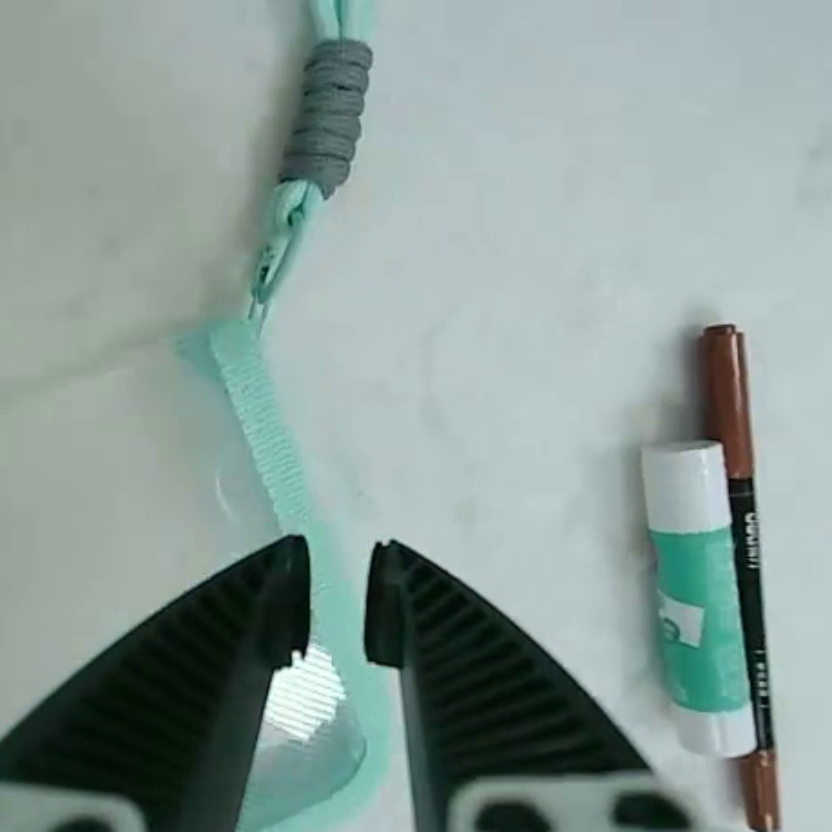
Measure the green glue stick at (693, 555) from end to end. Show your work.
Real size ≈ 8.5 cm
Edge pixels: (680, 442), (716, 756)
Size in the image = √((716 - 680)² + (756 - 442)²) = 316 px
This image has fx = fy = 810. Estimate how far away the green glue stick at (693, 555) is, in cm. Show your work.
Depth = focal length · real size / size in the image = 810 · 8.5 / 316 = 21.8 cm
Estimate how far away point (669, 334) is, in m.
0.232
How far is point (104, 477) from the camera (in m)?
0.209
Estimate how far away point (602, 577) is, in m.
0.233
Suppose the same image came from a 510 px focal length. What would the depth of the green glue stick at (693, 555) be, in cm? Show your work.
Depth = focal length · real size / size in the image = 510 · 8.5 / 316 = 13.7 cm
